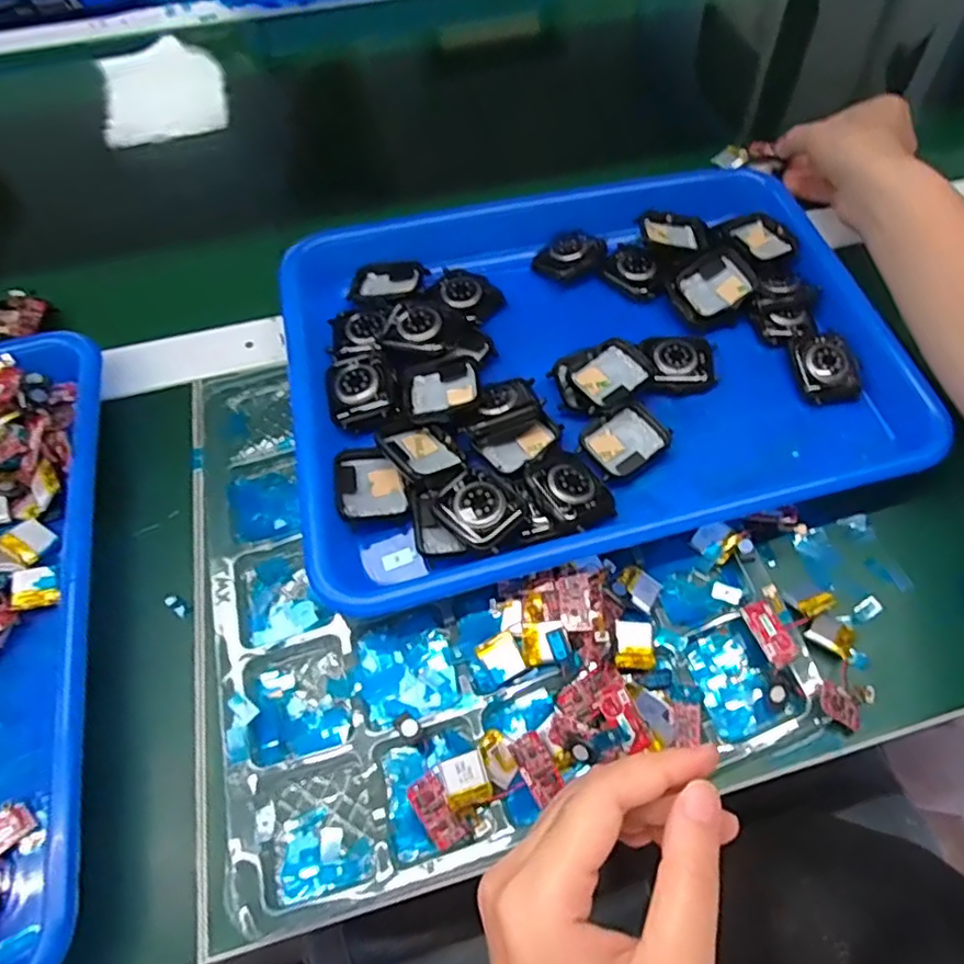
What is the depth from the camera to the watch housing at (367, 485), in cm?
33.5
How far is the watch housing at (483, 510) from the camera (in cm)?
31.8
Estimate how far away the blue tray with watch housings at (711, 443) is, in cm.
37.9
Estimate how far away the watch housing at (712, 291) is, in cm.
38.9
